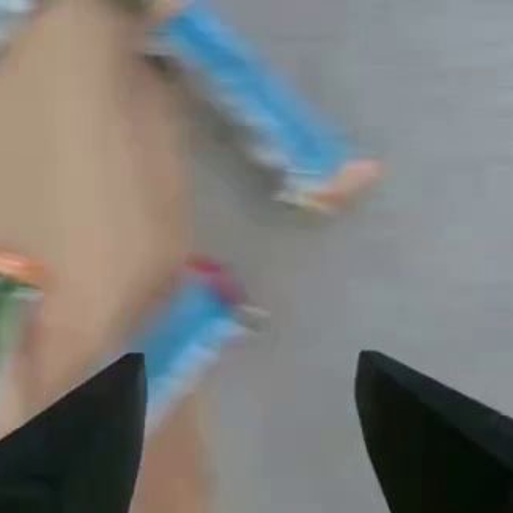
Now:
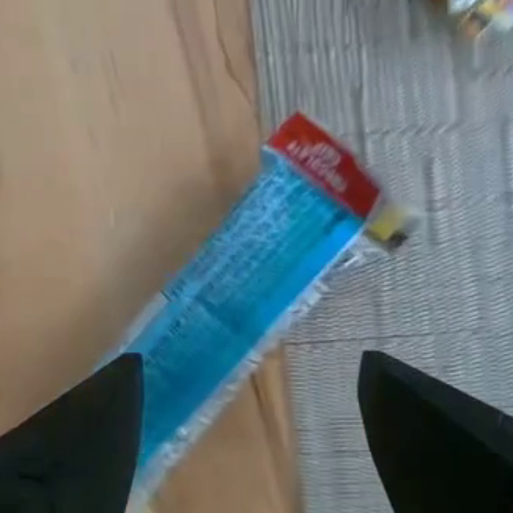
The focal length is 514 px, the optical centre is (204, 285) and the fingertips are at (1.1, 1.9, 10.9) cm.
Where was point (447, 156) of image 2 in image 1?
[289, 281]
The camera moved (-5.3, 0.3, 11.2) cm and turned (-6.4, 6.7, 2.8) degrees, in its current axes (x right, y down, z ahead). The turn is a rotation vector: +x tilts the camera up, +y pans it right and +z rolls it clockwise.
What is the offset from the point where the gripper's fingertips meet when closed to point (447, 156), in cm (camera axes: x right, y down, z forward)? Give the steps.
Match in image 1: (289, 281)
Lens distortion: small
Without the rotation = (289, 281) rotated by (6.4, -6.7, -2.8) degrees = (227, 221)
Parallax in x = 227 - 447 = -220 px
Pixels from centre = 227 - 204 = 23 px
Depth = (focal length × move right - pixels from centre × move ahead) / parallax = (514 × (-5.3) - 23 × 11.2) / (-220) = (-2724.2 - 257.6) / (-220) = -2981.8 / (-220) = 13.6 cm
Right of the camera = (x - centre x) × depth / focal length = (447 - 204) × 13.6 / 514 = 6.4 cm
Down from the camera = (y - centre y) × depth / focal length = (156 - 285) × 13.6 / 514 = -3.4 cm
Offset = (right, down, depth) - fingertips = (6.4, -3.4, 13.6) - (1.1, 1.9, 10.9) = (5.3, -5.3, 2.7) cm
Would closing now pinch that exact spot? no
